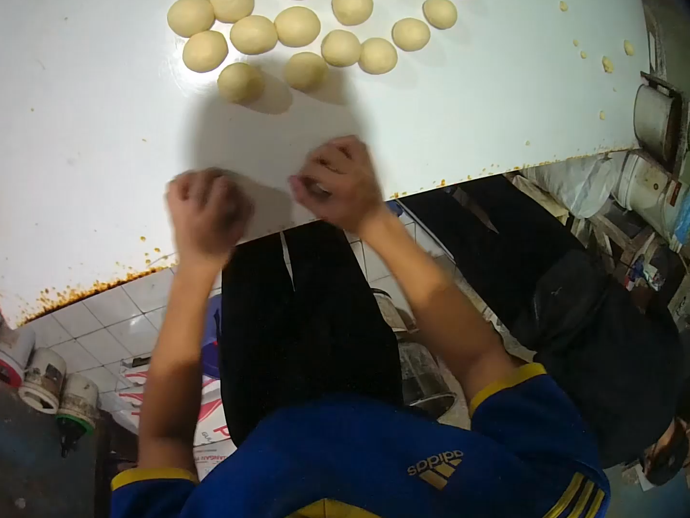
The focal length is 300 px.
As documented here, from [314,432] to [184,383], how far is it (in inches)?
7.02

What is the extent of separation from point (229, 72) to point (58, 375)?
2.032 metres

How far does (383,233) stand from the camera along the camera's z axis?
1.274 ft

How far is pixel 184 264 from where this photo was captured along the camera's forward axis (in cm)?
33.0

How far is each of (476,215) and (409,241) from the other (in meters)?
0.771

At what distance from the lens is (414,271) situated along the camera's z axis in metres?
0.391

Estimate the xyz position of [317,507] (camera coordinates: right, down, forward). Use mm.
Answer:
(-12, 163, 148)

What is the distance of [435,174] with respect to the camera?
0.450 metres

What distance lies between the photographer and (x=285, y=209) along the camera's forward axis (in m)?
0.398

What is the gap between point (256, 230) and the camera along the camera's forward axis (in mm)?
385

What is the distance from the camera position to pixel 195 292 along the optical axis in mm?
340

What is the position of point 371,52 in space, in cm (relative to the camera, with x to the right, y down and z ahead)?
(3.9, -23.7, 28.6)

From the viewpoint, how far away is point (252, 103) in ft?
0.952

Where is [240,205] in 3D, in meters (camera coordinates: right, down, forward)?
(-0.125, -0.066, 0.345)

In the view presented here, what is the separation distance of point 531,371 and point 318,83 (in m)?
0.391

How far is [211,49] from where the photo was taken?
226mm
